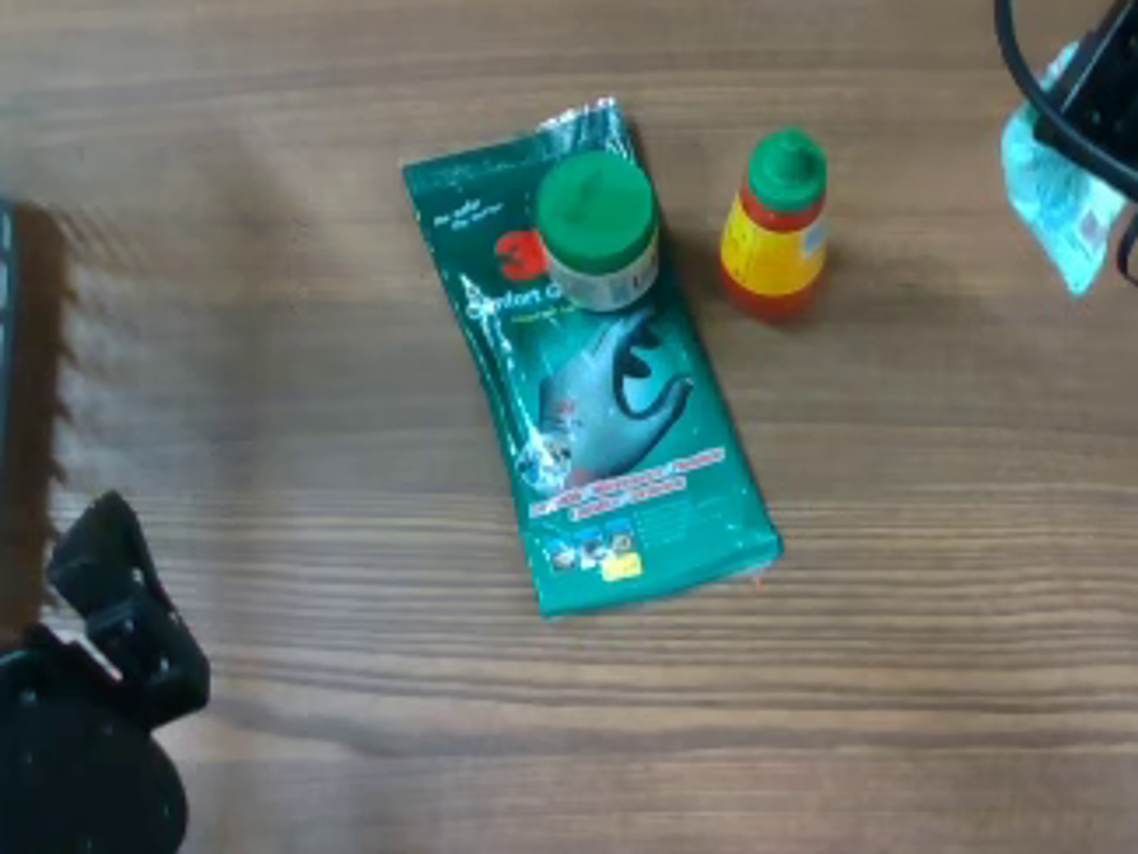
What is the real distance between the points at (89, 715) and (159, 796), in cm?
2.8
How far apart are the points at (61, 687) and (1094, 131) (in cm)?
43.5
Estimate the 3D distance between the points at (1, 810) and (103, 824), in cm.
2.6
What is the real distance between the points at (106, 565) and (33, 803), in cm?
12.4
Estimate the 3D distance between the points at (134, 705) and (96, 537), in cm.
5.6
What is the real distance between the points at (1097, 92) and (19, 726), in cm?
45.8
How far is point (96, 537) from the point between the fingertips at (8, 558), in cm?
8.1
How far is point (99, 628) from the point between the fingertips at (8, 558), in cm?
9.4
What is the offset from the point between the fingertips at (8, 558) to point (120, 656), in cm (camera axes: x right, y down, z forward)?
6.3, 2.4, -6.7
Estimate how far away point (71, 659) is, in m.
0.49
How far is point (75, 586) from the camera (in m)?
0.50
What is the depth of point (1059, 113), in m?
0.64
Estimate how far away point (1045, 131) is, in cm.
64.3
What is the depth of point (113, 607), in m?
0.51
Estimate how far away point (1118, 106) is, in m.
0.64
